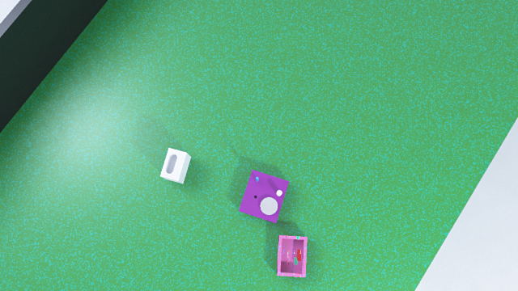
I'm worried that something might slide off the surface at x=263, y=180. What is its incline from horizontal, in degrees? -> 0
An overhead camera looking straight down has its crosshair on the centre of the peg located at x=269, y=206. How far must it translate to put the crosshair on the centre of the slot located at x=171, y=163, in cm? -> 24.0
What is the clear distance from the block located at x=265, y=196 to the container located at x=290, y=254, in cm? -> 2.8
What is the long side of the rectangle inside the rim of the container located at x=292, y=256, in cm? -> 7.5
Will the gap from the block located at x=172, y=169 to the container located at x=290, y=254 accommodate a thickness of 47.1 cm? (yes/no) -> no
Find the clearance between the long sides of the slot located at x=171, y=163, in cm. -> 1.8
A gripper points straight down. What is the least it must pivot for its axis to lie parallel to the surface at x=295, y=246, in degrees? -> 90
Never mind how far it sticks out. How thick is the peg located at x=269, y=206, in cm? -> 4.0
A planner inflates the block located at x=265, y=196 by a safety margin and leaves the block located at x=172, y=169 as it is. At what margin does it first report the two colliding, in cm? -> 14.8
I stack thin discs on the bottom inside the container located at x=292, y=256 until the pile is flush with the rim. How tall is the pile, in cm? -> 2.5
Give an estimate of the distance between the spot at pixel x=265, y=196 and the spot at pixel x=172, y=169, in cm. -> 22.3
